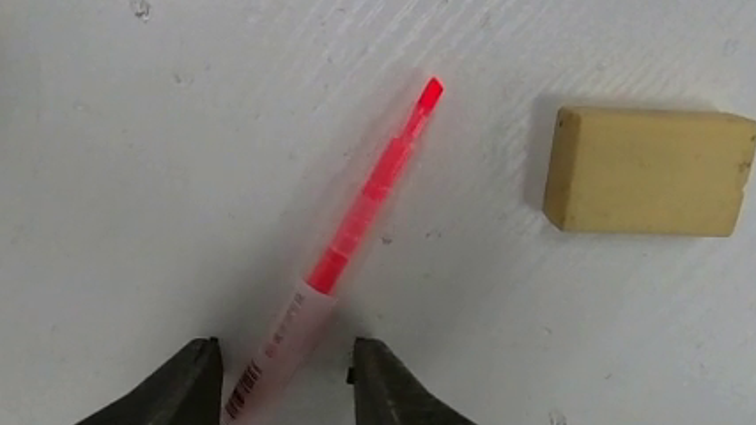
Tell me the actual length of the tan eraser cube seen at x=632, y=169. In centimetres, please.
Best guess, 3.4 centimetres.
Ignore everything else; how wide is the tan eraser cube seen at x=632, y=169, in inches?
0.9 inches wide.
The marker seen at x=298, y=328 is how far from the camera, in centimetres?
The marker seen at x=298, y=328 sits about 14.8 centimetres away.
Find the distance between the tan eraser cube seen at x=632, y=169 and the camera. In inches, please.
Depth: 4.9 inches.
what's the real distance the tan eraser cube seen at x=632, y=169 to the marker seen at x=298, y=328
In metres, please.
They're about 0.072 metres apart.
